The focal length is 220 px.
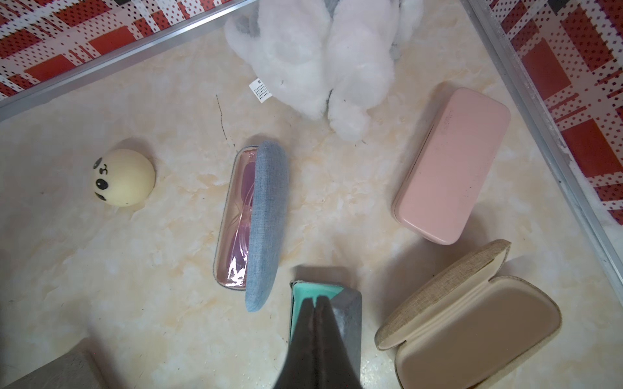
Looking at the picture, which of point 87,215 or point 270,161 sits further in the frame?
point 87,215

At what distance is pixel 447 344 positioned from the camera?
22.8 cm

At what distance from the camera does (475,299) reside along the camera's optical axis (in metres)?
0.24

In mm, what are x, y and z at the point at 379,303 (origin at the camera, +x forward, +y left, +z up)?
(257, -78, -122)

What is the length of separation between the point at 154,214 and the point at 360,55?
1.039ft

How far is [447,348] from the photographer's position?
226 mm

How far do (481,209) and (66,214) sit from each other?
0.56m

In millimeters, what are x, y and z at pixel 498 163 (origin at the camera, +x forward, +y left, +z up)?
(273, -234, 34)

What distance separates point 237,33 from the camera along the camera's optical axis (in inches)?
9.35

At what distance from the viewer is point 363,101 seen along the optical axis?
0.19 metres

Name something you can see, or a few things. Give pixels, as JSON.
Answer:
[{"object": "blue fabric-covered hard-shell glasses case", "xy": [268, 216]}]

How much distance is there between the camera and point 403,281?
0.26m

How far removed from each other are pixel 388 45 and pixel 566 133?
0.28 m

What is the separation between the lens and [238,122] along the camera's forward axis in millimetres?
314

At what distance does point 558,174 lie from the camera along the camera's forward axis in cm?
27.5

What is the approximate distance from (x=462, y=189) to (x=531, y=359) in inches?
7.30

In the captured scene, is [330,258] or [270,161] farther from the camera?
[330,258]
